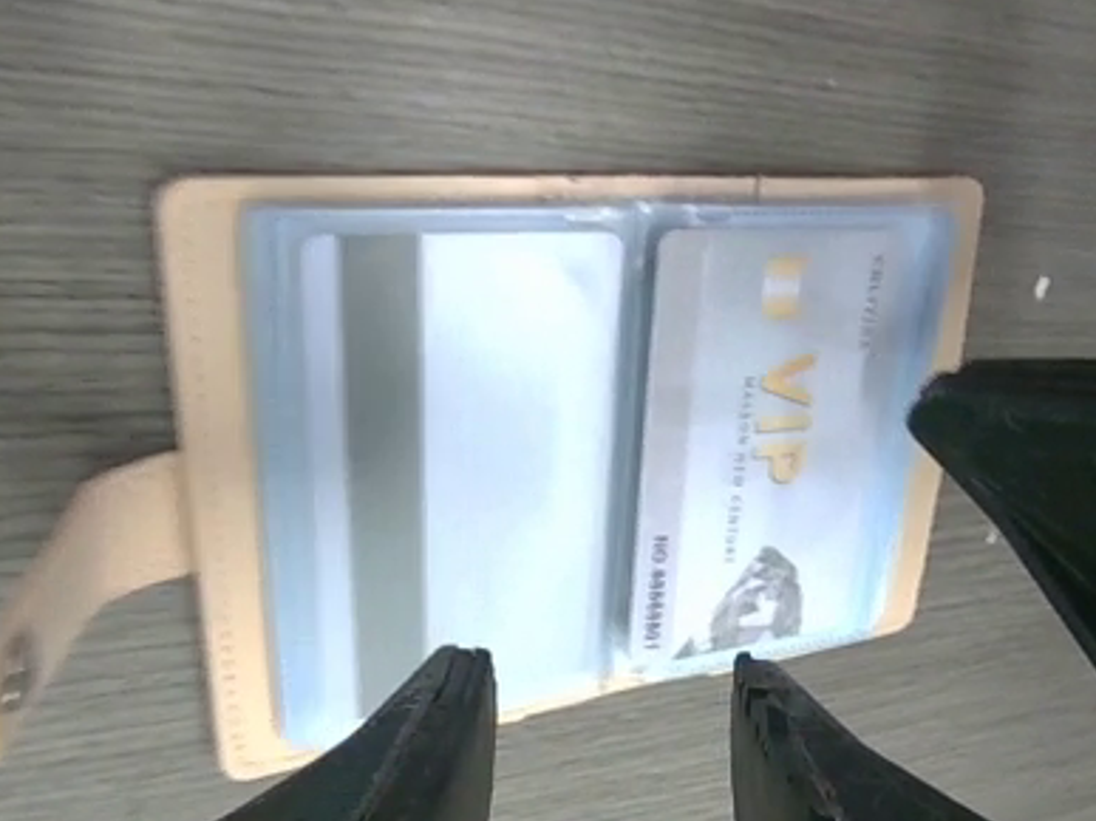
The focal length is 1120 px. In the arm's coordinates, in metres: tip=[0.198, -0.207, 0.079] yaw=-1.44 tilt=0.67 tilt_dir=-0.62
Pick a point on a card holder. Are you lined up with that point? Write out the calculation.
Card holder: pixel (564, 423)
Where the gripper would land if lowered vertically: (455, 531)
Offset right in the picture: about 0.021 m
Offset up in the picture: about 0.017 m
Picture right, in the arm's axes = (cos(yaw), sin(yaw)) = (cos(-1.44), sin(-1.44)) = (0.130, -0.991)
Picture up, in the arm's axes = (-sin(yaw), cos(yaw)) = (0.991, 0.130)
Move = offset right * picture right + offset up * picture up = 0.021 * (0.130, -0.991) + 0.017 * (0.991, 0.130) = (0.020, -0.019) m
Goal = tip + move = (0.198, -0.207) + (0.020, -0.019) = (0.218, -0.226) m
Length of the move = sqrt(0.020^2 + (-0.019)^2) = 0.028 m
Lined up (within 0.02 m)? 0.028 >= 0.02, so no
